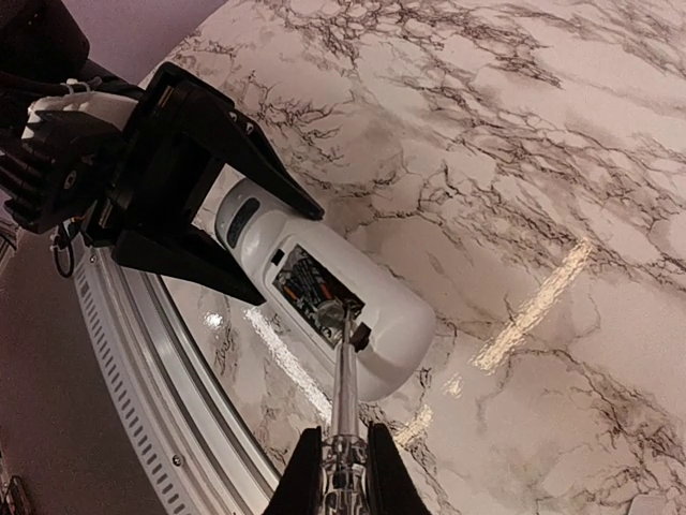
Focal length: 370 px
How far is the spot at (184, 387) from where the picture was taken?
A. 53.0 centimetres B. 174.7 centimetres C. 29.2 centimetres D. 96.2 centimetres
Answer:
C.
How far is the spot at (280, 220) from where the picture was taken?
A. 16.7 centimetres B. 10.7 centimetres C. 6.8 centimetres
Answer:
A.
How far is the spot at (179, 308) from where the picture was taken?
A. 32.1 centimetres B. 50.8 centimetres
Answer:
A.
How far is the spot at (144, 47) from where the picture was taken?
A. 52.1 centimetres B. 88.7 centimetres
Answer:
A.
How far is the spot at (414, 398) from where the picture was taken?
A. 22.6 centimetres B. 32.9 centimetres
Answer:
A.
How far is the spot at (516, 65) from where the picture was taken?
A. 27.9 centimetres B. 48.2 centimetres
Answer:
A.
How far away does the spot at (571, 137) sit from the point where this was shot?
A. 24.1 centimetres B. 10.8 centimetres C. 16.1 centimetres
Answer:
A.
